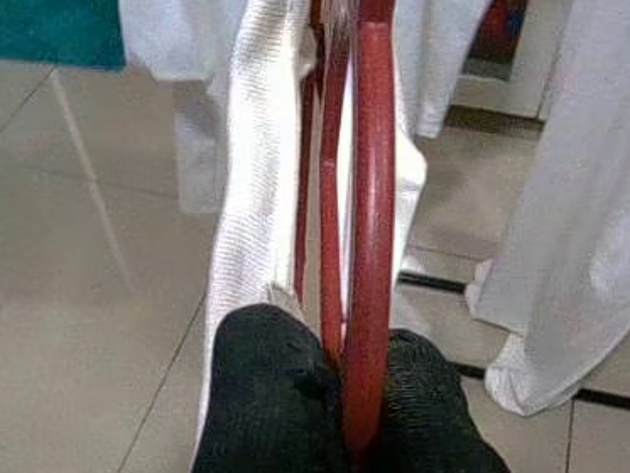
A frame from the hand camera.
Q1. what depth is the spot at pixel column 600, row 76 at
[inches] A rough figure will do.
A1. Measured from the camera, the spot at pixel column 600, row 76 is 26 in away.

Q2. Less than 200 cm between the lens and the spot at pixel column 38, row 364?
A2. Yes.

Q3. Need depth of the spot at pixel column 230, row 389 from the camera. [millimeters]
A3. Looking through the camera, the spot at pixel column 230, row 389 is about 71 mm away.

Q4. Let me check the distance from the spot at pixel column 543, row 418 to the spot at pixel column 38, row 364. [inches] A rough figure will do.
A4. distance from the spot at pixel column 543, row 418 to the spot at pixel column 38, row 364 is roughly 28 in

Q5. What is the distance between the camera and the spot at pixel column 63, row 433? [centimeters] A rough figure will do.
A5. The spot at pixel column 63, row 433 sits 90 cm from the camera.

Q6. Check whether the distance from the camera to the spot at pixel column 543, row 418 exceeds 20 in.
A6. Yes.

